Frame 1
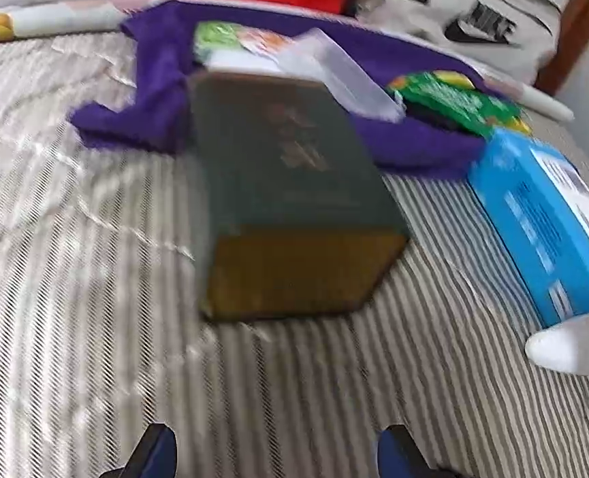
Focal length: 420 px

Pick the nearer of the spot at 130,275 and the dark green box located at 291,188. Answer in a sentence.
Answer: Out of the spot at 130,275 and the dark green box located at 291,188, closest to the camera is the dark green box located at 291,188.
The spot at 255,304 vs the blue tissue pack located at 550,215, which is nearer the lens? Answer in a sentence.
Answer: The nearer to the camera, of the spot at 255,304 and the blue tissue pack located at 550,215, is the spot at 255,304.
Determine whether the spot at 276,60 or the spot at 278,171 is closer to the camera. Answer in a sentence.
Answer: Comparing the spot at 276,60 and the spot at 278,171, the smaller distance from the camera belongs to the spot at 278,171.
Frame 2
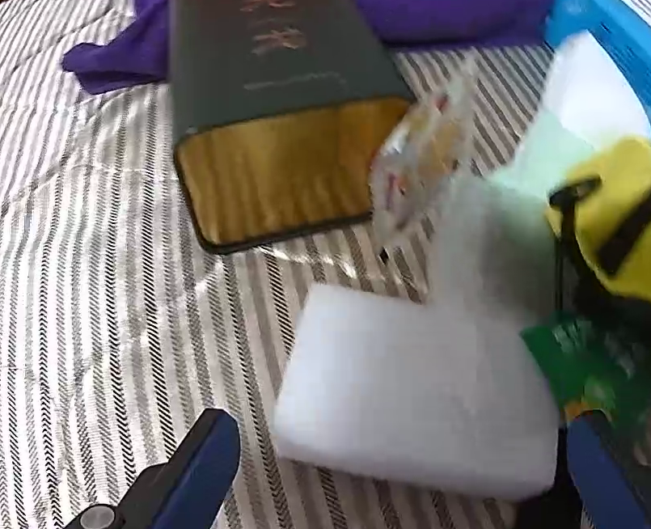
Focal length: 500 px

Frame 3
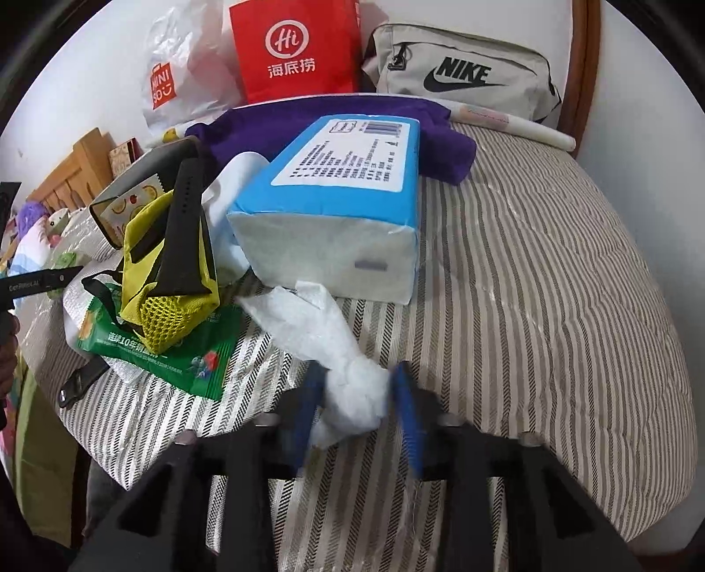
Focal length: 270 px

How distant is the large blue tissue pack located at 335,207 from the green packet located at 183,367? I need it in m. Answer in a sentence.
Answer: Measured in 3D, the distance from the green packet located at 183,367 to the large blue tissue pack located at 335,207 is 0.116 m.
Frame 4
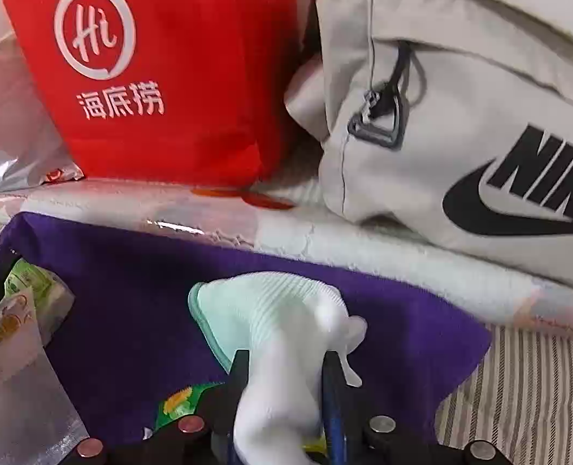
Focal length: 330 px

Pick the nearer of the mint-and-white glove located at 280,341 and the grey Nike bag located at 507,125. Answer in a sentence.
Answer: The nearer to the camera, of the mint-and-white glove located at 280,341 and the grey Nike bag located at 507,125, is the mint-and-white glove.
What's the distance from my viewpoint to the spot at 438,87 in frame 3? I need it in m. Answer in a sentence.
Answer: The camera sees the spot at 438,87 in frame 3 at a depth of 0.331 m.
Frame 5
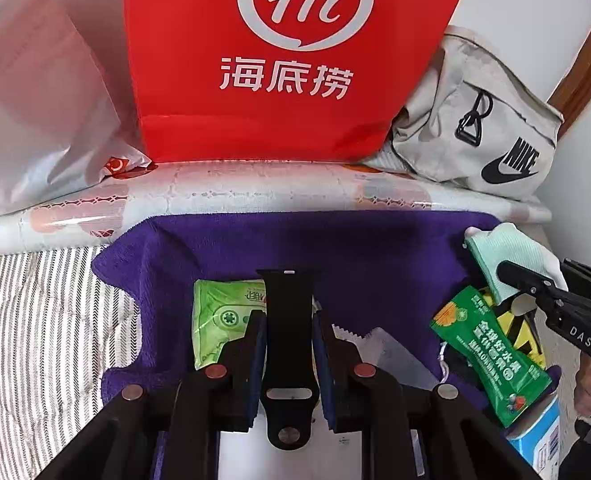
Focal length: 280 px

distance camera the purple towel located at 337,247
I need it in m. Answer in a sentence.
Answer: Looking through the camera, the purple towel located at 337,247 is about 0.199 m away.
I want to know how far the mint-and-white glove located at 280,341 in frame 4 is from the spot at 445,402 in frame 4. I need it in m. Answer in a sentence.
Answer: In the real scene, the mint-and-white glove located at 280,341 in frame 4 and the spot at 445,402 in frame 4 are separated by 0.123 m, point to point.
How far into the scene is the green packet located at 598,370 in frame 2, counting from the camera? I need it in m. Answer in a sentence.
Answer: Along the camera's viewing axis, the green packet located at 598,370 in frame 2 is 0.133 m out.
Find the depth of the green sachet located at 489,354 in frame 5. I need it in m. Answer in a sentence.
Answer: Relative to the camera, the green sachet located at 489,354 in frame 5 sits at a depth of 0.164 m.
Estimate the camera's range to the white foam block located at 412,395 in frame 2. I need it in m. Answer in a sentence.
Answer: From the lens, the white foam block located at 412,395 in frame 2 is about 0.127 m away.
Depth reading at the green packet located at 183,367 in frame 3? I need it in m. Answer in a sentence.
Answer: The green packet located at 183,367 in frame 3 sits 0.124 m from the camera.
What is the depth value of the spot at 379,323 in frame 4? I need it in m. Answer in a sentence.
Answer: From the look of it, the spot at 379,323 in frame 4 is 0.157 m from the camera.
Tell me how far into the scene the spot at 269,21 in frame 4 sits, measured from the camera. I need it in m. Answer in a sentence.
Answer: The range from the camera to the spot at 269,21 in frame 4 is 0.196 m.
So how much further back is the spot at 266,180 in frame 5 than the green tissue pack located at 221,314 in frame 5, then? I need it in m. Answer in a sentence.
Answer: Seen from the camera, the spot at 266,180 in frame 5 lies further off than the green tissue pack located at 221,314 in frame 5 by about 0.050 m.
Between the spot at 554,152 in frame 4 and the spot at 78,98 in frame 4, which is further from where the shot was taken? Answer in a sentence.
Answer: Between the spot at 78,98 in frame 4 and the spot at 554,152 in frame 4, the one lying at greater depth is the spot at 78,98 in frame 4.
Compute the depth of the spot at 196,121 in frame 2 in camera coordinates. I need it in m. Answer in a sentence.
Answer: The camera sees the spot at 196,121 in frame 2 at a depth of 0.140 m.
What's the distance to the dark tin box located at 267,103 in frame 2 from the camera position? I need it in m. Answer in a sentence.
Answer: The depth of the dark tin box located at 267,103 in frame 2 is 0.143 m.
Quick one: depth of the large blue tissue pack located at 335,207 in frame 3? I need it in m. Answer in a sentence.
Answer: Seen from the camera, the large blue tissue pack located at 335,207 in frame 3 lies at a depth of 0.107 m.
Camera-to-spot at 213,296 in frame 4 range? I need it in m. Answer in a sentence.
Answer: The z-distance from the camera to the spot at 213,296 in frame 4 is 0.129 m.
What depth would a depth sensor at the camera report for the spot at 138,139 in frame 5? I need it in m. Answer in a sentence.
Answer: The estimated depth of the spot at 138,139 in frame 5 from the camera is 0.200 m.
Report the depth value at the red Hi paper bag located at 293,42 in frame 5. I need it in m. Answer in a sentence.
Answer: The red Hi paper bag located at 293,42 in frame 5 appears at a camera distance of 0.147 m.
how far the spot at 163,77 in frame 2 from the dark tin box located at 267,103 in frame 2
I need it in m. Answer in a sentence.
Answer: From the spot at 163,77 in frame 2 to the dark tin box located at 267,103 in frame 2 it is 0.139 m.
